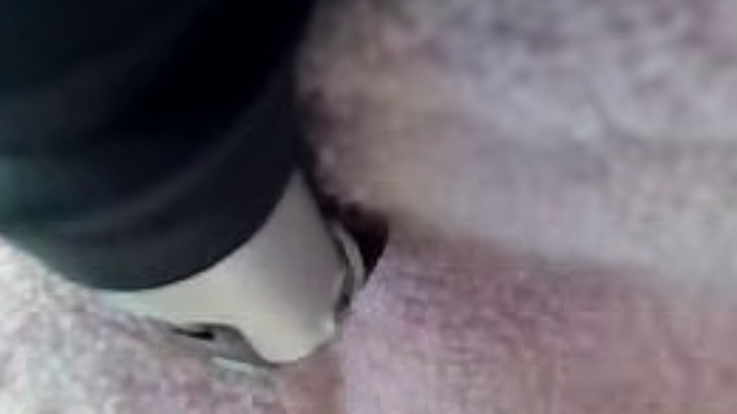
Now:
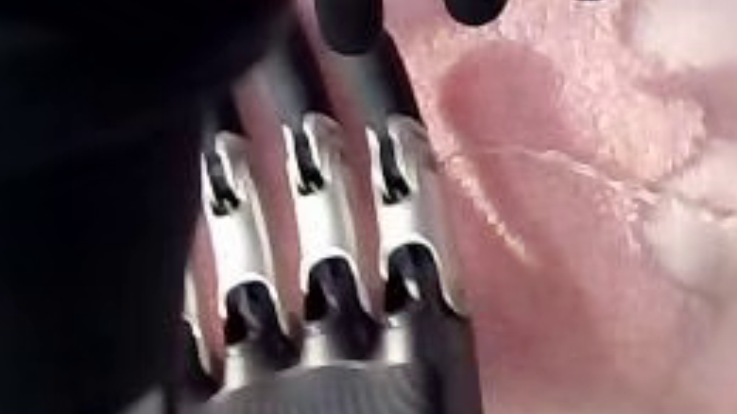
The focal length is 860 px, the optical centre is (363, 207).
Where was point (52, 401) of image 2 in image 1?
on the gripper
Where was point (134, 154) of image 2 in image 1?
on the gripper
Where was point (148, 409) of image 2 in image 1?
on the gripper
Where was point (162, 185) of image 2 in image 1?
on the gripper
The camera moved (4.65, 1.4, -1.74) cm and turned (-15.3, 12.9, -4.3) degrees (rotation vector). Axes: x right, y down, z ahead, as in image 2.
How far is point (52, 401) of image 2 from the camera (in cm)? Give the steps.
In image 1: it moves with the camera, so can't triangulate
Estimated depth ≈ 6.2 cm
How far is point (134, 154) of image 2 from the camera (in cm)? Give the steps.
In image 1: it moves with the camera, so can't triangulate
Estimated depth ≈ 5.9 cm
